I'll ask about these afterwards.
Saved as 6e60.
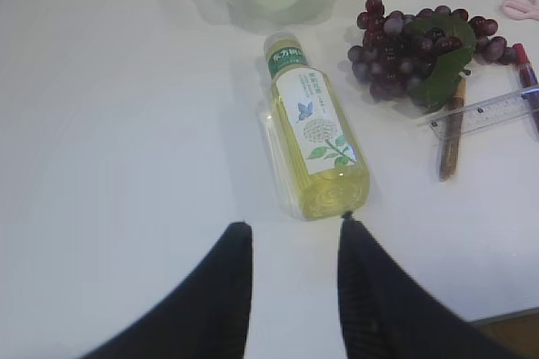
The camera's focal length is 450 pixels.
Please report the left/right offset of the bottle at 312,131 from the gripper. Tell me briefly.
Close to 1.8 cm to the right.
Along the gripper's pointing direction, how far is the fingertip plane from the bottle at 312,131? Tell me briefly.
Something like 24.9 cm.
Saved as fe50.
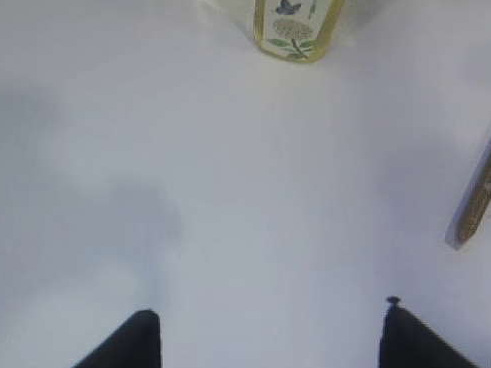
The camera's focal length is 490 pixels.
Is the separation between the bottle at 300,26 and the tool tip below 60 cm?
yes
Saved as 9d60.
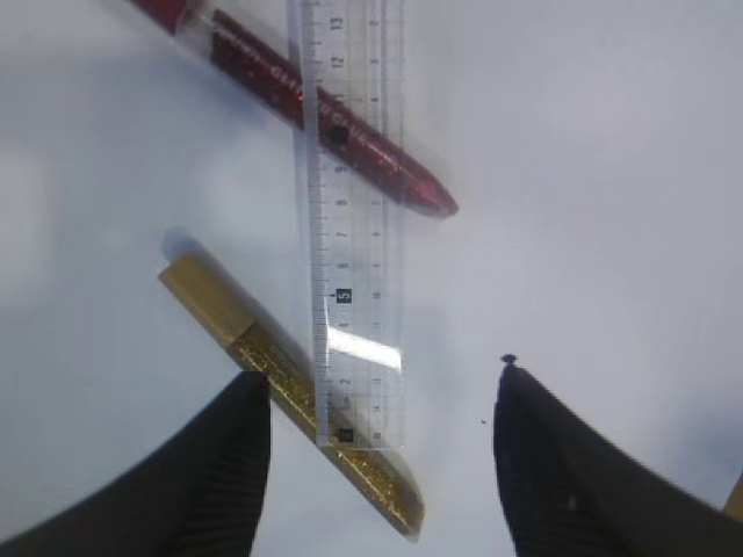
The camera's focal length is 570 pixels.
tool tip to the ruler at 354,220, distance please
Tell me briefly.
7.9 cm in a straight line.
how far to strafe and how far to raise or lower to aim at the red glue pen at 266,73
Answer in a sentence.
The move is 3.3 cm to the left and 6.3 cm up.
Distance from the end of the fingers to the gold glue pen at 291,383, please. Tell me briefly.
Close to 8.0 cm.
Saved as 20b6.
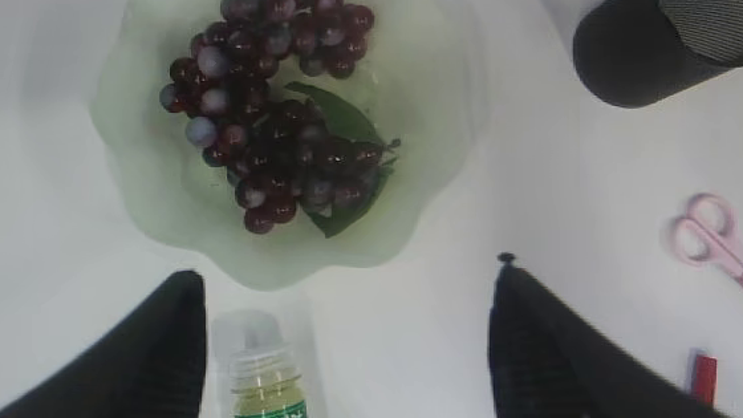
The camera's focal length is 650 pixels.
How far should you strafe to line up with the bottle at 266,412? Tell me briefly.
Just about 4.1 cm to the left.
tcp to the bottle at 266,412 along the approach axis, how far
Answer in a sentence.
I'd say 17.7 cm.
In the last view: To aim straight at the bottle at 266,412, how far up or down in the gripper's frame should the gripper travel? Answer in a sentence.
That's 18.8 cm down, gripper frame.
